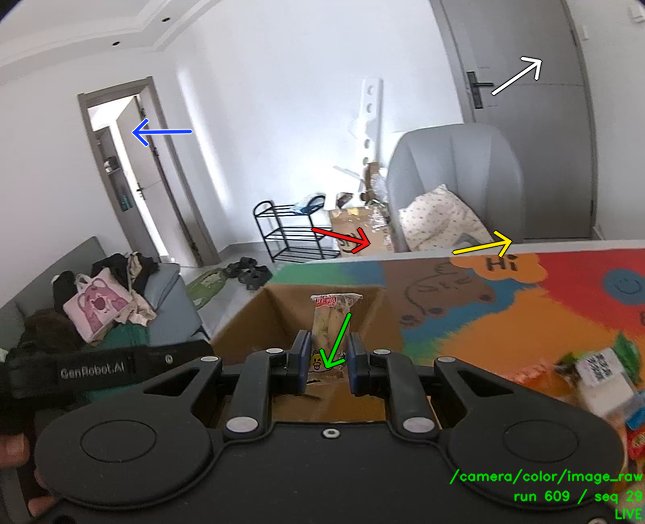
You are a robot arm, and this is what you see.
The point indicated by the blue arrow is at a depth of 2391 mm.
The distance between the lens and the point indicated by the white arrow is 1115 mm.
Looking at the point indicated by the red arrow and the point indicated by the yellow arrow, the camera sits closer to the point indicated by the yellow arrow.
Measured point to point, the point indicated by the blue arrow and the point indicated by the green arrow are 3351 mm apart.
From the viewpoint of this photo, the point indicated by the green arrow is 121 mm away.
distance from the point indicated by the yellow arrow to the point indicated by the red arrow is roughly 1128 mm
